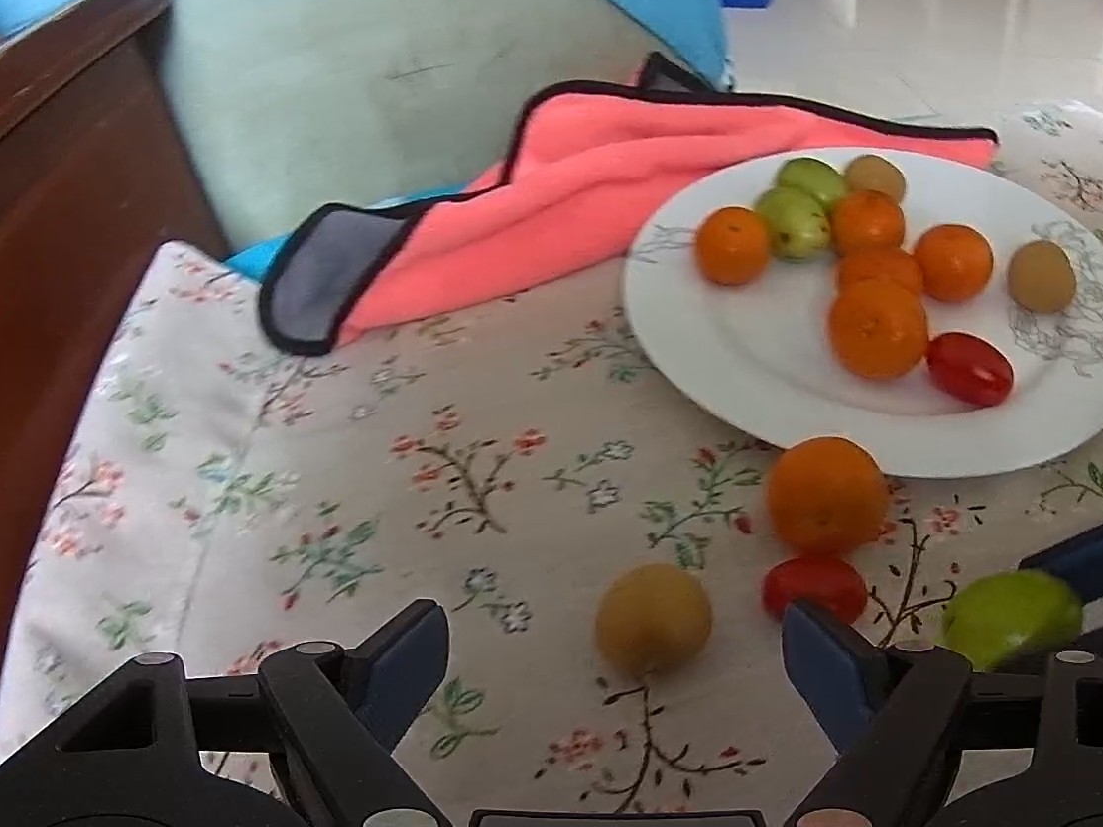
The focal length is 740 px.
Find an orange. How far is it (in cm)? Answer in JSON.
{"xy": [824, 484], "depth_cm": 18.5}
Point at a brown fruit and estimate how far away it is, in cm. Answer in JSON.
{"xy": [1040, 283], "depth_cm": 23.7}
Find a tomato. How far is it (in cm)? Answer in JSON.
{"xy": [967, 368], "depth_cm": 21.7}
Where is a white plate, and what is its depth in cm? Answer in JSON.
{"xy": [747, 354], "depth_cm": 25.2}
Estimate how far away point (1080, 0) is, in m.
1.697
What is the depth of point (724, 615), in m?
0.192
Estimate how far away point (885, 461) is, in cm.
20.5
